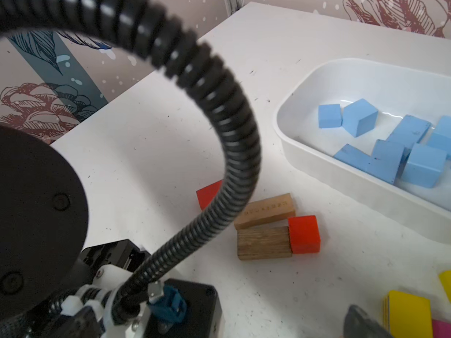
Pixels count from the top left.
From the camera's view, is it false that the yellow block at (406, 309) is to the left of the gripper? Answer: yes
To extend this photo's scene beyond the gripper, continuing away from the yellow block at (406, 309), should I add canvas on the left or right edge? Answer: left
